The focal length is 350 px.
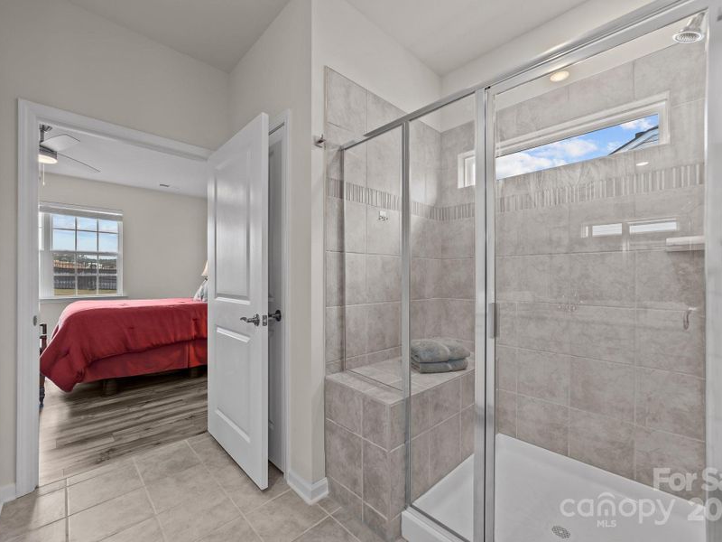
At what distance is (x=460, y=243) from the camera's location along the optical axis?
4.87 ft

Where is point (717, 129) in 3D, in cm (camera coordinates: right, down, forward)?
(93, -37, 85)

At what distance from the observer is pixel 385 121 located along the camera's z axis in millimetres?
2237

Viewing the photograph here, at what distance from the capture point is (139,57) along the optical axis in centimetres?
231

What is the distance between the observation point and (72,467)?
2.16m

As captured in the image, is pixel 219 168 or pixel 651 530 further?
pixel 219 168

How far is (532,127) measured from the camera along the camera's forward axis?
1.37 m

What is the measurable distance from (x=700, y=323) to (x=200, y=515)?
218 cm

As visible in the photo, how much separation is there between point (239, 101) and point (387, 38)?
114 centimetres

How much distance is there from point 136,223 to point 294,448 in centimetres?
532

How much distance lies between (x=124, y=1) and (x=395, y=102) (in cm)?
166

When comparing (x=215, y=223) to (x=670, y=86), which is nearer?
(x=670, y=86)

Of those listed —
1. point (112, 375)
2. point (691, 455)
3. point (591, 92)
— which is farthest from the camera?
point (112, 375)

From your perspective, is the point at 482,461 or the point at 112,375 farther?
the point at 112,375

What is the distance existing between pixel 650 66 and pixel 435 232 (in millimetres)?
952

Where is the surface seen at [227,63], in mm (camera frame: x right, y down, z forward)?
(-974, -1527, 2597)

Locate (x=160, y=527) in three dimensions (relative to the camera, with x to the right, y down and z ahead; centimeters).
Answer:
(-92, 118, 164)

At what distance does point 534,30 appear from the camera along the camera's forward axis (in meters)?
2.13

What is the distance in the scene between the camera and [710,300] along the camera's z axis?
864 millimetres

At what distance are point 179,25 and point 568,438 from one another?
10.2 ft

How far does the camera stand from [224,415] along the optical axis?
7.63ft

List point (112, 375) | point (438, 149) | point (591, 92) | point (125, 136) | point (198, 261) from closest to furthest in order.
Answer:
point (591, 92) → point (438, 149) → point (125, 136) → point (112, 375) → point (198, 261)

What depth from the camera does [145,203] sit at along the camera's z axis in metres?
5.85
